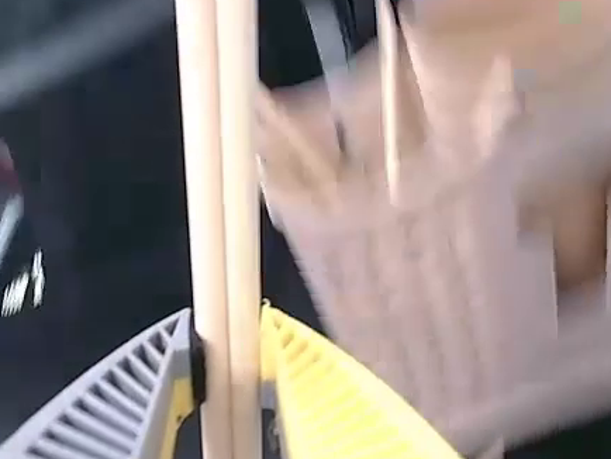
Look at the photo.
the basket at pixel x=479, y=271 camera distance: 25.8 centimetres.
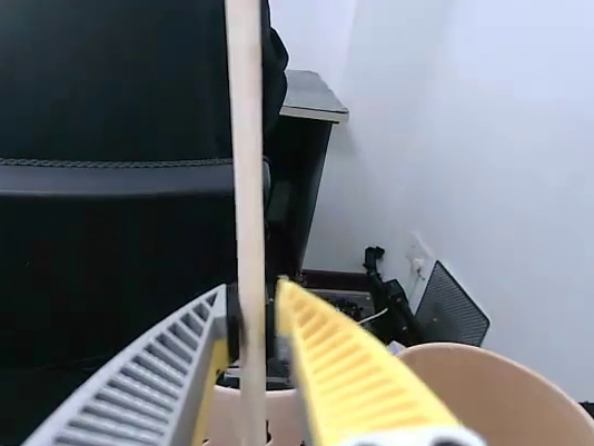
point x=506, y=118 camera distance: 110.9 centimetres.
